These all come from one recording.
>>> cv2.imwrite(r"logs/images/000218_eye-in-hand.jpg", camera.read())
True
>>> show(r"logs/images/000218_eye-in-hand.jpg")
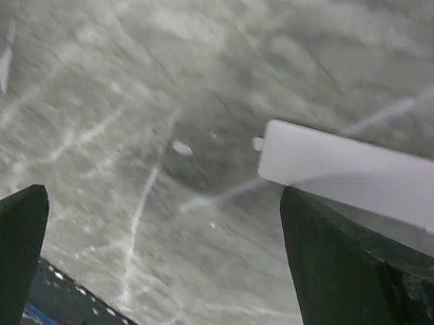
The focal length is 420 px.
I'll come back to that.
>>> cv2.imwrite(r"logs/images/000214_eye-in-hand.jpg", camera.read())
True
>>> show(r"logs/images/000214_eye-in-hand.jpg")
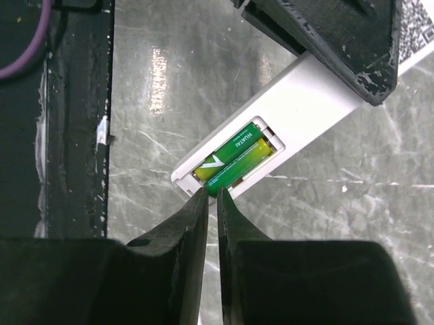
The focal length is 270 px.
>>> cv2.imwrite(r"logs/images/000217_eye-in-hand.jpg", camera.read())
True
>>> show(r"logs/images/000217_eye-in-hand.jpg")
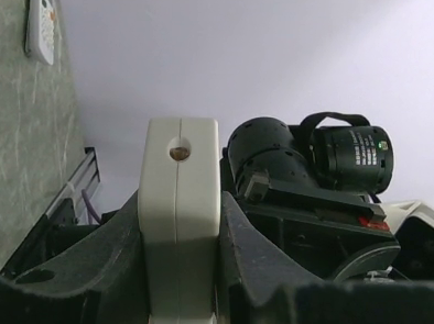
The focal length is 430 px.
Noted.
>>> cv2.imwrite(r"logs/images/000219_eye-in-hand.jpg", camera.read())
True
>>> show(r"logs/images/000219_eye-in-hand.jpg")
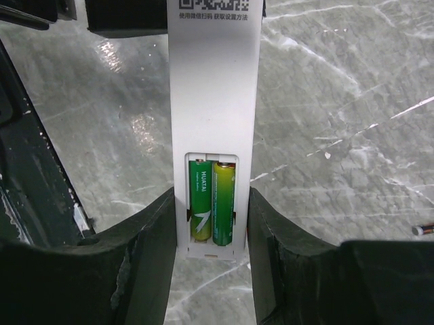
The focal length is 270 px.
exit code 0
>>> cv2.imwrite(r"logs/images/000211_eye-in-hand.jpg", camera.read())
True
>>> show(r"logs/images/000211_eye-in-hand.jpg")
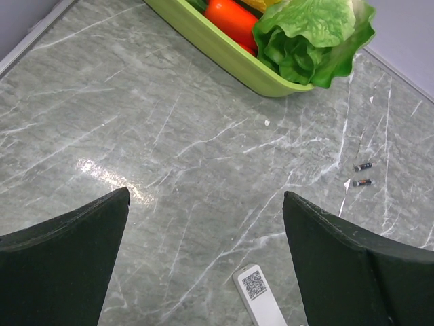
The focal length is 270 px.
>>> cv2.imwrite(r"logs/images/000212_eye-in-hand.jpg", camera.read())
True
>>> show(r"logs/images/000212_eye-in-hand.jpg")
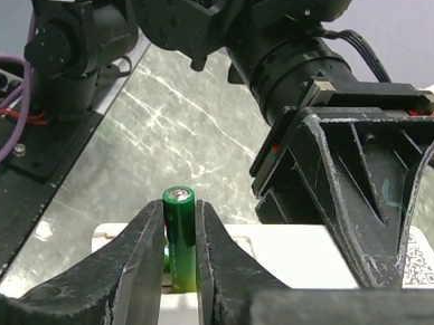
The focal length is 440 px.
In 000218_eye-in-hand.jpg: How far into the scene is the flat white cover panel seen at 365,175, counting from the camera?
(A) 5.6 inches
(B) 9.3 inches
(A) 5.6 inches
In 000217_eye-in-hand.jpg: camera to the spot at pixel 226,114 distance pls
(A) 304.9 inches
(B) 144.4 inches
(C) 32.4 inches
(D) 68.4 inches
(C) 32.4 inches
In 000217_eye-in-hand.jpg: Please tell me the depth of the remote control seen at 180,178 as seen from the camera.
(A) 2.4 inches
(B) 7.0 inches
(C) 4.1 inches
(C) 4.1 inches
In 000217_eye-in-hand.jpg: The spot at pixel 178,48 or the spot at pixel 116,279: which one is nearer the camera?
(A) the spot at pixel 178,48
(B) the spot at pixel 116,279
(B) the spot at pixel 116,279
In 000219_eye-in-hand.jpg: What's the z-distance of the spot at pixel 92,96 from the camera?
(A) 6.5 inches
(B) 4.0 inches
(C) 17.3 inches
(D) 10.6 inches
(D) 10.6 inches
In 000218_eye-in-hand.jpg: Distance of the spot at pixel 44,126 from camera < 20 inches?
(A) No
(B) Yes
(B) Yes
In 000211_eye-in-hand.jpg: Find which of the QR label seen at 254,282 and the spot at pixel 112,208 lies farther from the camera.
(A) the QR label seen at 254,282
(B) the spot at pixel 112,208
(A) the QR label seen at 254,282
